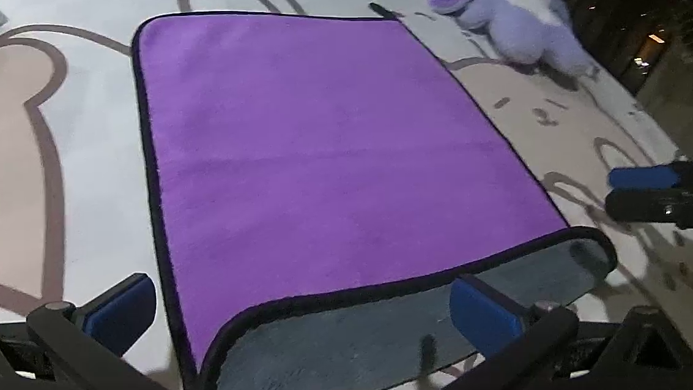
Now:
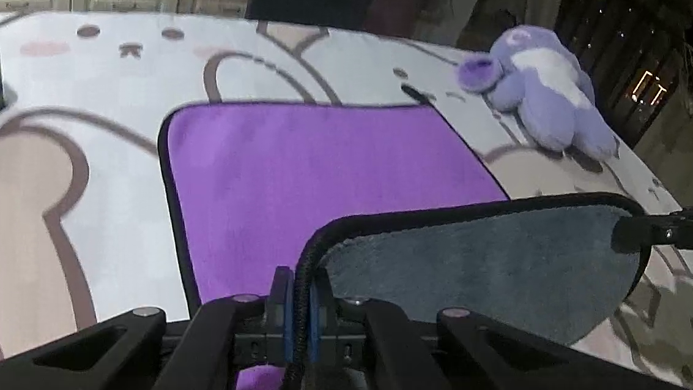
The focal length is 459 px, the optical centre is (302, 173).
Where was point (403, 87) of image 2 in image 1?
[371, 5]
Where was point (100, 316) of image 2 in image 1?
[66, 178]
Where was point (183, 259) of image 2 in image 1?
[145, 130]
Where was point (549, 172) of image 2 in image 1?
[519, 83]
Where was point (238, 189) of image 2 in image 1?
[201, 78]
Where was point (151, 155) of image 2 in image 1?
[125, 55]
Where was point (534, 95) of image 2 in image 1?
[502, 14]
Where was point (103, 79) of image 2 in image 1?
[85, 1]
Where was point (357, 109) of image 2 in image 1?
[322, 19]
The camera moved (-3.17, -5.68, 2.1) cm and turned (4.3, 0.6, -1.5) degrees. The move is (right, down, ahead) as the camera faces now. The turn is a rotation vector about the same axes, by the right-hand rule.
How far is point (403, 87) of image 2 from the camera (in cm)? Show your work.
Match in image 1: (371, 5)
Lens distortion: too large to triangulate
Depth ≈ 48.6 cm
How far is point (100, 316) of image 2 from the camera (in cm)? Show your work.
Match in image 1: (66, 178)
Lens distortion: too large to triangulate
Depth ≈ 21.0 cm
